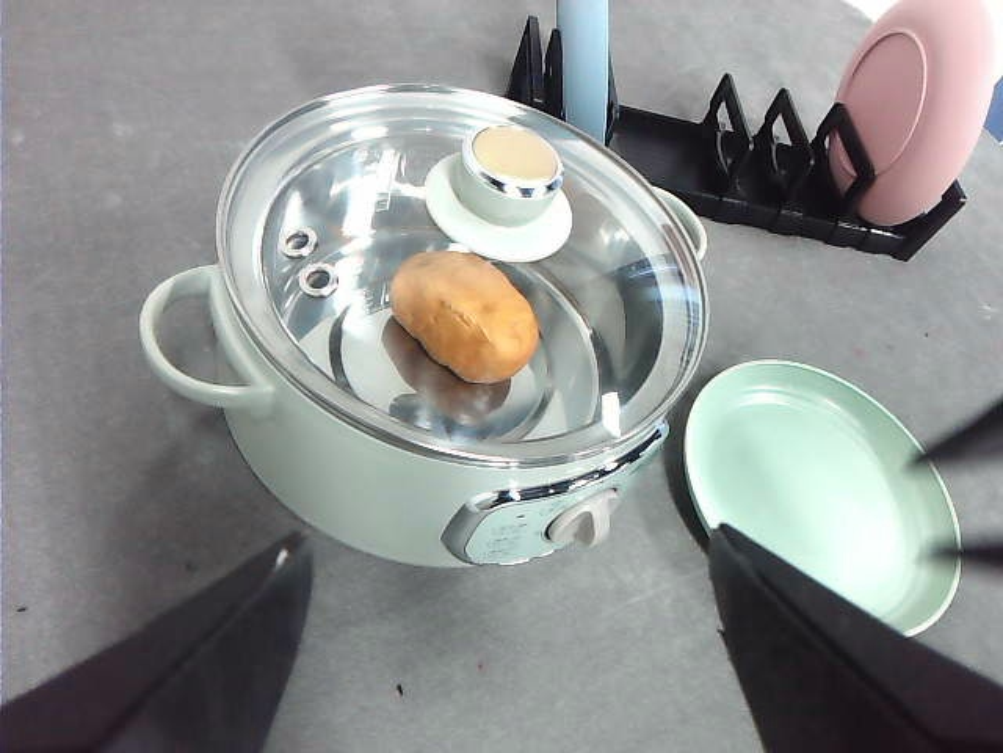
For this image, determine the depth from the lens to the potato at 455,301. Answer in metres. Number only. 0.383
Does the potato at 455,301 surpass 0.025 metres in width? yes
